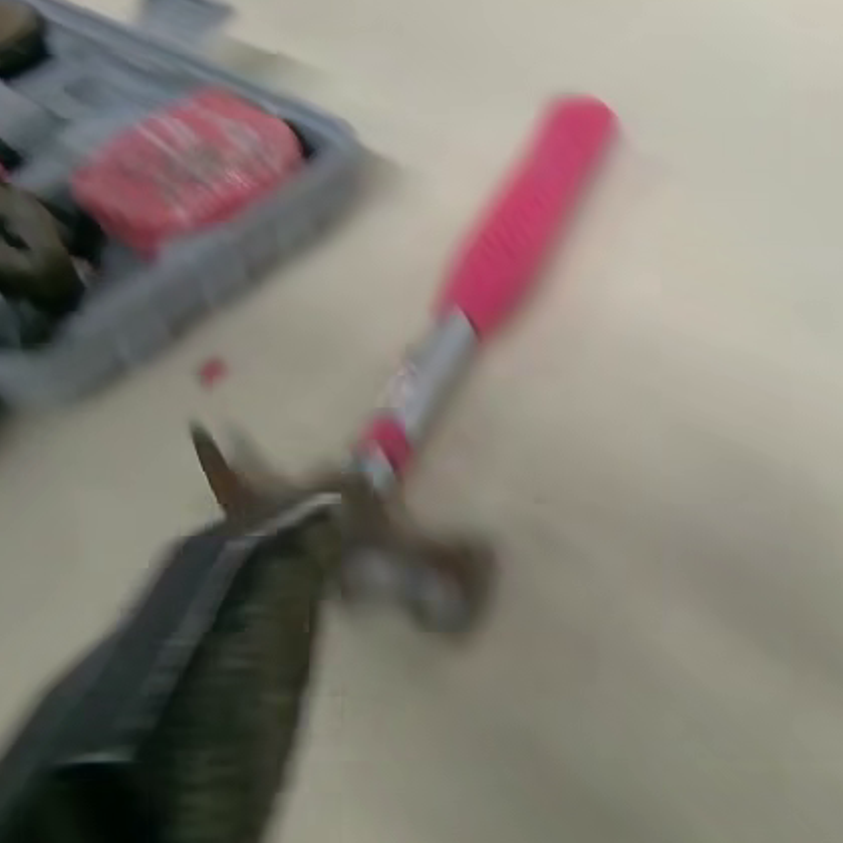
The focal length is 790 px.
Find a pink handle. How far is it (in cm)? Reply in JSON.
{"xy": [500, 259], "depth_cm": 21.7}
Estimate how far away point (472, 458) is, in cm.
18.3
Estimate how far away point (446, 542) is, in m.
0.168
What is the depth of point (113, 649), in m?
0.062
